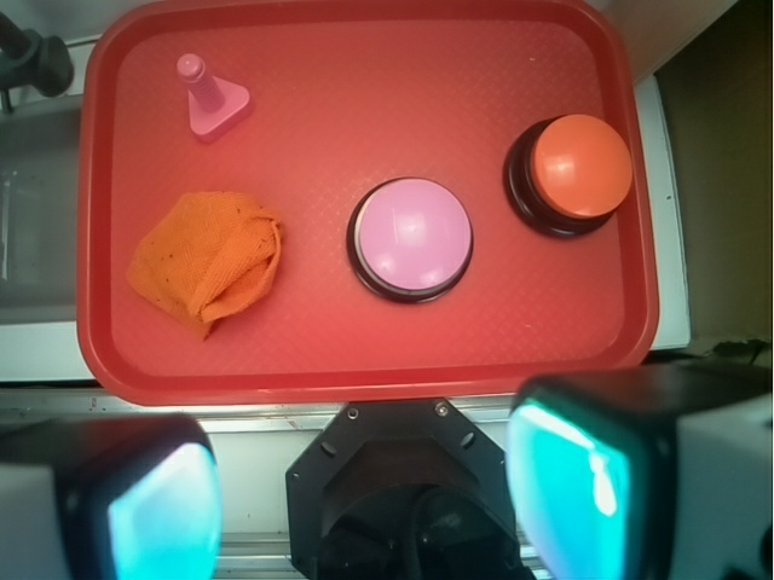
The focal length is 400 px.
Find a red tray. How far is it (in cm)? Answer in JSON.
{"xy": [362, 373], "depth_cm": 27.9}
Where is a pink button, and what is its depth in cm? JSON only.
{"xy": [411, 235], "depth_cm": 25.5}
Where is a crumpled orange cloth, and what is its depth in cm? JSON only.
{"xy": [206, 259], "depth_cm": 25.2}
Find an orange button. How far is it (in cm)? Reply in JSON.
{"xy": [577, 172], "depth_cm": 25.6}
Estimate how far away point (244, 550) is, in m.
0.272
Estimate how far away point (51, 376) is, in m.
0.277
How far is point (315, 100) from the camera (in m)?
0.289
